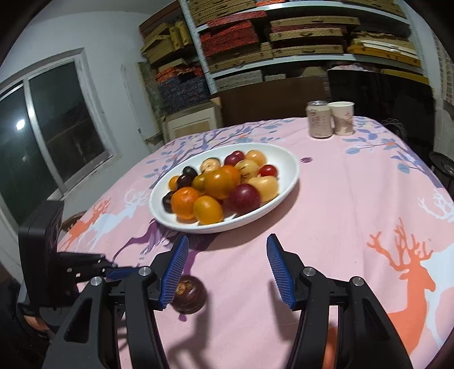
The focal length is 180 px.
The paper cup would fall on which page of a book spread, right or left, if the image is printed as-is? -> Right.
Suppose you list the objects from nearest to farthest relative to the camera. Is the paper cup listed earlier than the dark fruit at x=245, y=196? -> No.
If you removed whichever of the paper cup or the orange at x=207, y=208 is further right in the image, which would remain? -> The orange.
Raising the minimum range of a depth filter until one of the orange at x=207, y=208 or the paper cup is dropped, which goes first? -> The orange.
